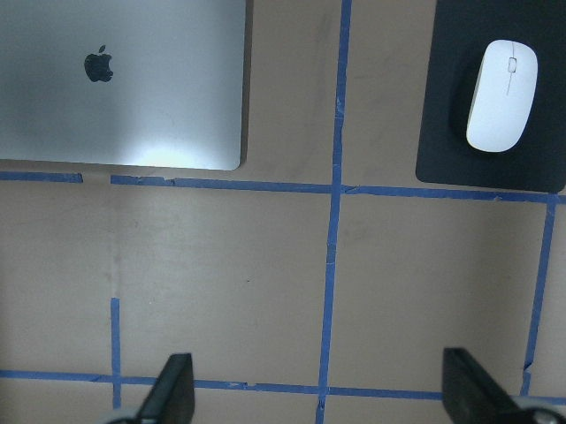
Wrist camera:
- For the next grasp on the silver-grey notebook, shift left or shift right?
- Easy: left.
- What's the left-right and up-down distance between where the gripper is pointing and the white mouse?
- Just 0.205 meters to the right and 0.147 meters up.
